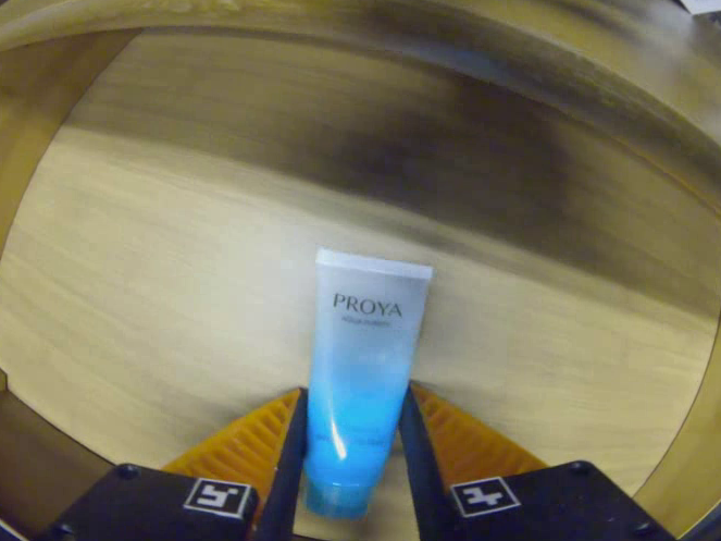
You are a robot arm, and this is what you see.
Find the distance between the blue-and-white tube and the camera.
4.6 inches
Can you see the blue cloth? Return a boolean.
False
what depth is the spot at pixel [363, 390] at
4.6 inches
